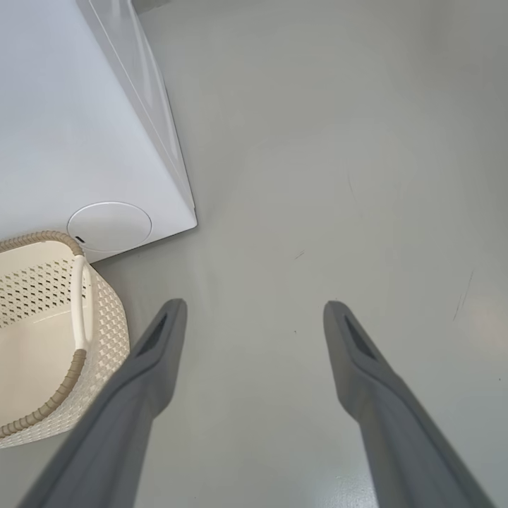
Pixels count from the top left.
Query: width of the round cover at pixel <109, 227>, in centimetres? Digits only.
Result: 10.5
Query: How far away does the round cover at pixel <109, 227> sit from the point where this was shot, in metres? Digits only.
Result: 0.456
